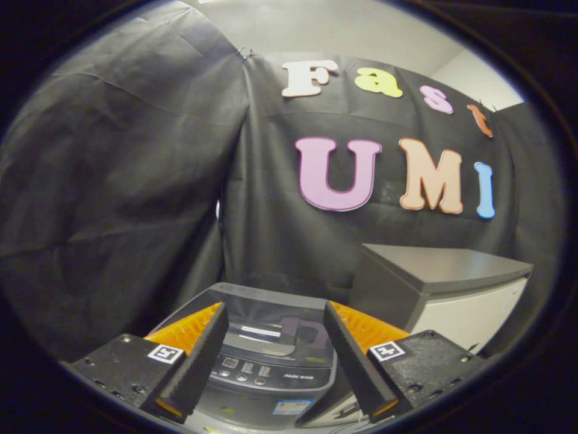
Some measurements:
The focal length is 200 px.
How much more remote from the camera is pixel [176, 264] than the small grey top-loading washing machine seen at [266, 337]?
I'd say 5.1 inches.
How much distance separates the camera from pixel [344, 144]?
It's roughly 22.8 inches from the lens.
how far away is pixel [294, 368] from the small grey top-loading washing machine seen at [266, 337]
4.3 inches or so.
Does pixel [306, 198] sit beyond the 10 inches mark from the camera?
yes
